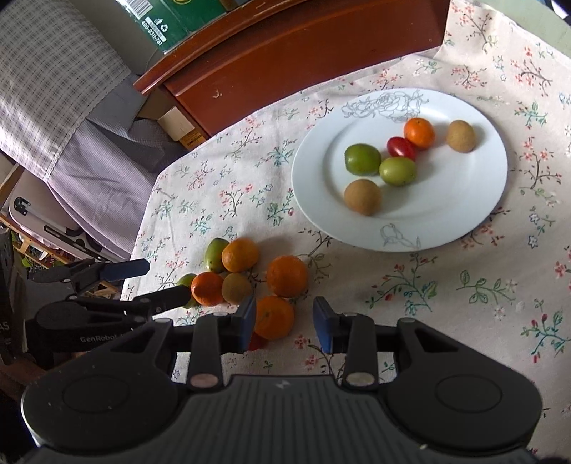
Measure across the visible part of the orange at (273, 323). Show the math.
Physical size ≈ 3.2 cm
Opposite edges: (272, 340), (276, 296)
Size in pixels = √((276 − 272)² + (340 − 296)²) = 44 px
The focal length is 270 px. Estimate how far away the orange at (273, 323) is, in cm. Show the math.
Distance from the camera = focal length × physical size ÷ size in pixels = 270 × 3.2 ÷ 44 = 19.6 cm
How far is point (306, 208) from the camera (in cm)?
22.3
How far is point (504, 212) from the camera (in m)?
0.14
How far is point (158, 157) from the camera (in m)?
0.55
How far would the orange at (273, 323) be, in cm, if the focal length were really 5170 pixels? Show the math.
Distance from the camera = focal length × physical size ÷ size in pixels = 5170 × 3.2 ÷ 44 = 376.0 cm
